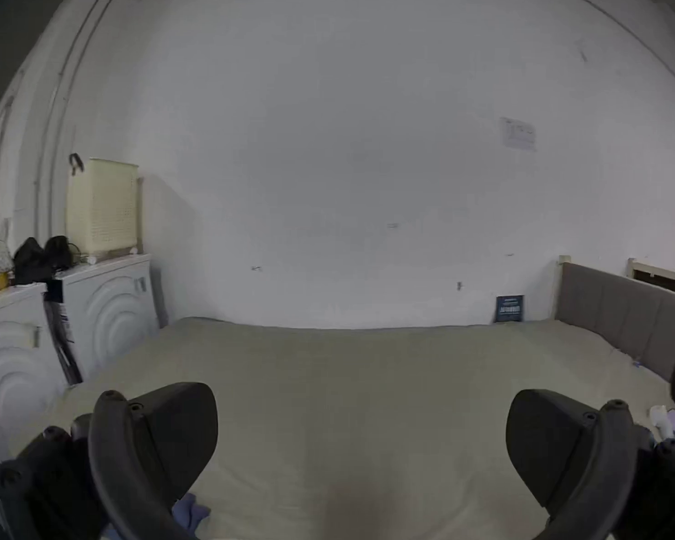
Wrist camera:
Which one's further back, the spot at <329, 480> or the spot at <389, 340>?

the spot at <389, 340>

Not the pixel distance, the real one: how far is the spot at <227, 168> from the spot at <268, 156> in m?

0.221 m

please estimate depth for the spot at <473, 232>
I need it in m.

1.103 m

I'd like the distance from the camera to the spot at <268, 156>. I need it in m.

1.118 m

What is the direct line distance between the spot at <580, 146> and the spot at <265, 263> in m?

1.902 m

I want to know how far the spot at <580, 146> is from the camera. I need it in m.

0.937 m

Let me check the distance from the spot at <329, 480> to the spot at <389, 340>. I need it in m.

0.678 m

